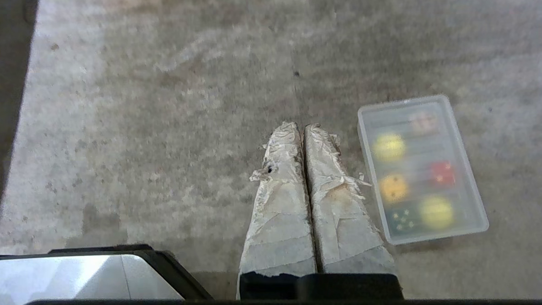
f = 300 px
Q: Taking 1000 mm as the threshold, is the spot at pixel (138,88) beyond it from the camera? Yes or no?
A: No.
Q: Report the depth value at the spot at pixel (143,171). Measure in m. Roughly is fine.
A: 0.70 m.
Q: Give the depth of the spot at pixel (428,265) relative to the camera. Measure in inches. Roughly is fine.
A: 23 in.
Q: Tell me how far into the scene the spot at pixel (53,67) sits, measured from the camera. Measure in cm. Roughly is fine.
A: 81 cm.
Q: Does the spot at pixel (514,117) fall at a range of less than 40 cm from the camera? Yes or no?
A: No.
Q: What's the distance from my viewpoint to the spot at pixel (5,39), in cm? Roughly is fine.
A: 85 cm.
